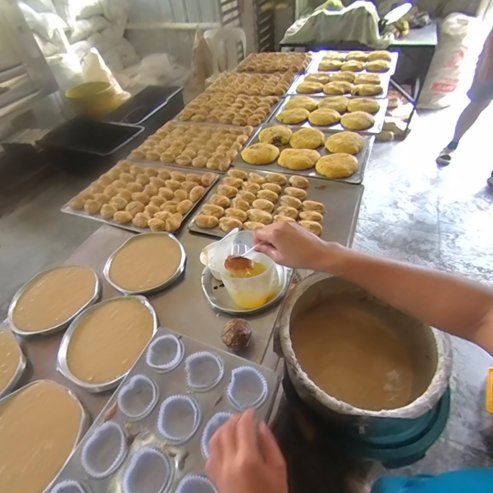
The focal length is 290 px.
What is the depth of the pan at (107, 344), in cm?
61.5
